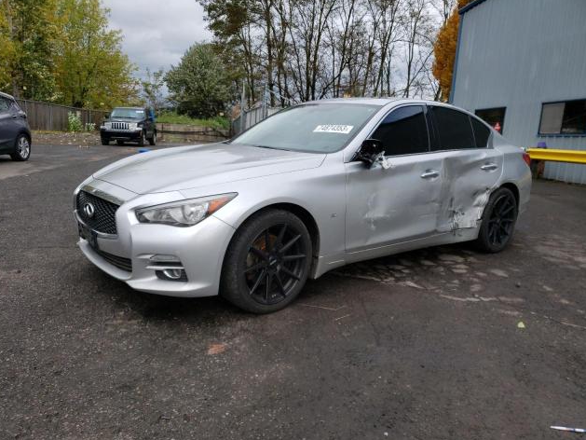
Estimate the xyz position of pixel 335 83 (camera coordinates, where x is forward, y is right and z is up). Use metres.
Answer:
(29.73, 2.81, 8.95)

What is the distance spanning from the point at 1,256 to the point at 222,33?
2696 centimetres

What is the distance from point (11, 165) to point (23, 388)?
9.65 meters

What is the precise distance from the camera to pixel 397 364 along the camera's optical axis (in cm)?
253

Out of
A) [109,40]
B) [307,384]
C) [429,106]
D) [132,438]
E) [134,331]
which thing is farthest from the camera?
[109,40]

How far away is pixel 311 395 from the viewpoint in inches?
87.4

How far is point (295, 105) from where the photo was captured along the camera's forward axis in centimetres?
455

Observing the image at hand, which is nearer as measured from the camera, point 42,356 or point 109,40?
point 42,356

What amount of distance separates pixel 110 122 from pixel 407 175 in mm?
18360

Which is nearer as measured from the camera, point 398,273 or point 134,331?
point 134,331

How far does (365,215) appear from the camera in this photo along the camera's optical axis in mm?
3400

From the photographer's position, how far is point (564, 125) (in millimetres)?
12194

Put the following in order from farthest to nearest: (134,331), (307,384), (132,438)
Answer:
(134,331) → (307,384) → (132,438)

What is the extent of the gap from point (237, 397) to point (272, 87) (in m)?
28.3

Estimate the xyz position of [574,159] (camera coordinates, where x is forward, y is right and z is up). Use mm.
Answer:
(9448, 5853, 1250)

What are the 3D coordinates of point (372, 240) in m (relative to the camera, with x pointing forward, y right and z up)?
(3.50, 0.61, -0.16)

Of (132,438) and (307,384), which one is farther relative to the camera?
(307,384)

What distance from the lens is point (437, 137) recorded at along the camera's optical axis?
4082 mm

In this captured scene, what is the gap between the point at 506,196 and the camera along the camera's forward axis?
4.76 m

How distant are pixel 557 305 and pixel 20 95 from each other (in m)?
35.0

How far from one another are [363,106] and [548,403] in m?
2.56

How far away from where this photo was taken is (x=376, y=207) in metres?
3.46

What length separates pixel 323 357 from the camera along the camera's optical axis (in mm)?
2567
